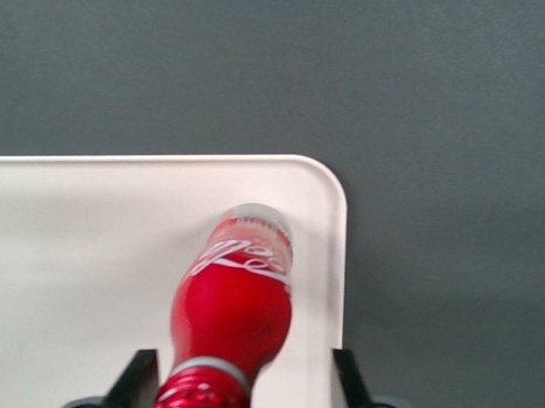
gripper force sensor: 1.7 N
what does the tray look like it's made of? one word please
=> plastic
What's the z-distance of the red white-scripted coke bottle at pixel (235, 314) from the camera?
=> 16.6 cm
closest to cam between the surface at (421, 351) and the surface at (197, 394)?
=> the surface at (197, 394)
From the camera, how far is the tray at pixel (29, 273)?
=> 30.7 cm
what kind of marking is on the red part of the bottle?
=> white cursive lettering
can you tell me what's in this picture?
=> a red coke bottle sits over a pale tray on a dark grey surface, with the dark tips of a gripper at the bottom edge.
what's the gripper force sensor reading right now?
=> 1.7 newtons
